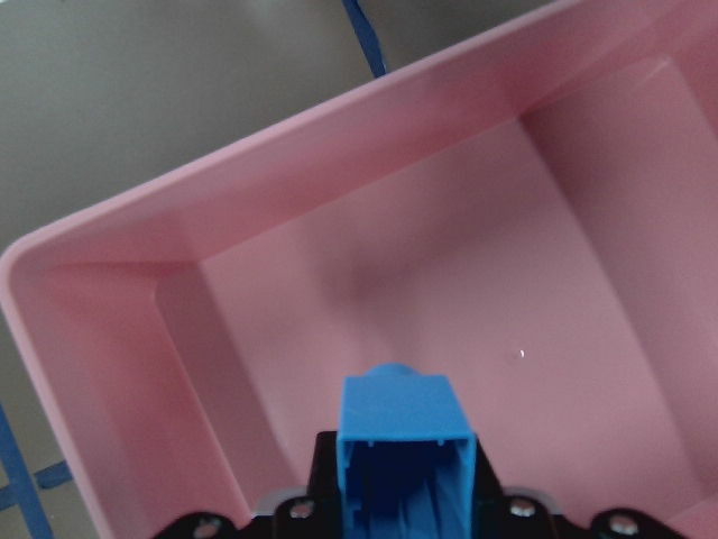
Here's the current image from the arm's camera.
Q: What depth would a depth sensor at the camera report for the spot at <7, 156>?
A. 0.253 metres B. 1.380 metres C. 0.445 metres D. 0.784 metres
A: A. 0.253 metres
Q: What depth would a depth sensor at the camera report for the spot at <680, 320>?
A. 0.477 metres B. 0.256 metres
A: B. 0.256 metres
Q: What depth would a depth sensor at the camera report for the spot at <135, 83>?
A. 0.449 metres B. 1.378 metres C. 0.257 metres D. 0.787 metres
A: C. 0.257 metres
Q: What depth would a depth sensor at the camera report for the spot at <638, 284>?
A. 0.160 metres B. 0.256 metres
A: B. 0.256 metres
